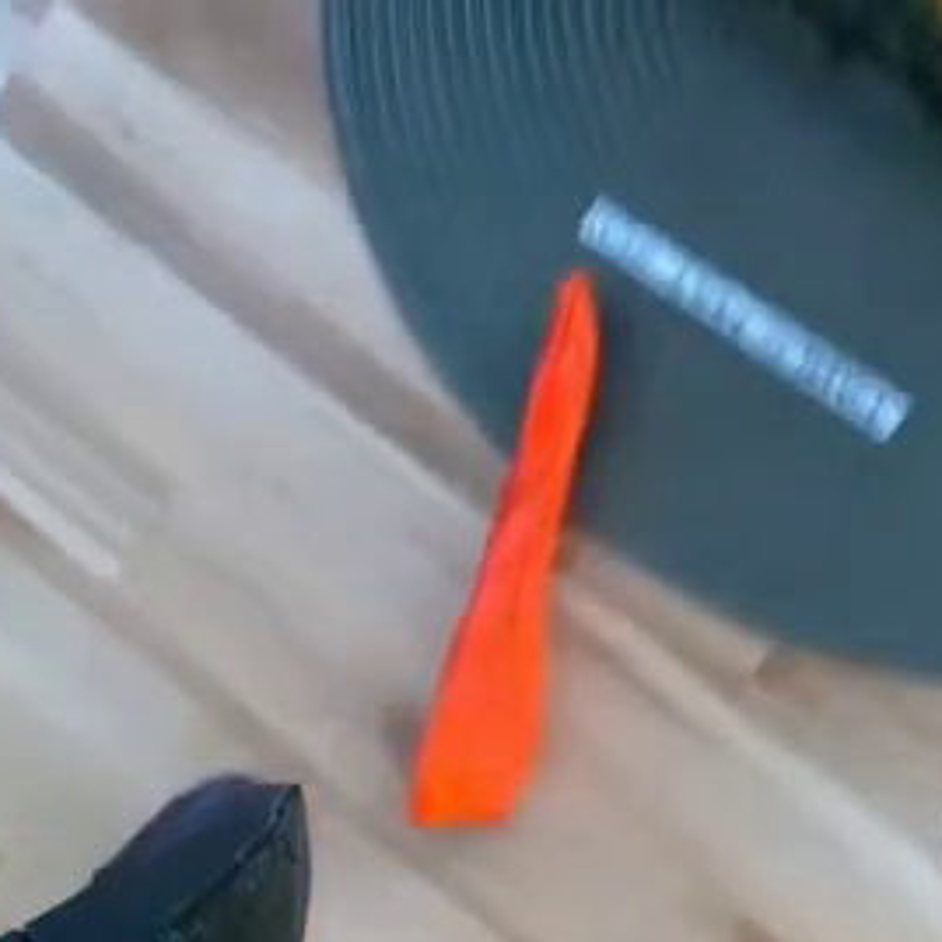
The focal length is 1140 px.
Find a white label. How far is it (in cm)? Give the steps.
Pixel: (789, 351)
Endpoints: (586, 214), (898, 421)
Size in the image = √((898 - 586)² + (421 - 214)²) = 374 px
Real size ≈ 9.9 cm
Distance = focal length × real size / size in the image = 1140 × 9.9 / 374 = 30.2 cm
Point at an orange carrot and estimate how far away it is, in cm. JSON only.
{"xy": [488, 719], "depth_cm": 29.4}
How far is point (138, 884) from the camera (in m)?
0.082
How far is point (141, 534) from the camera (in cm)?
33.9
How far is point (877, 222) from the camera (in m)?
0.288
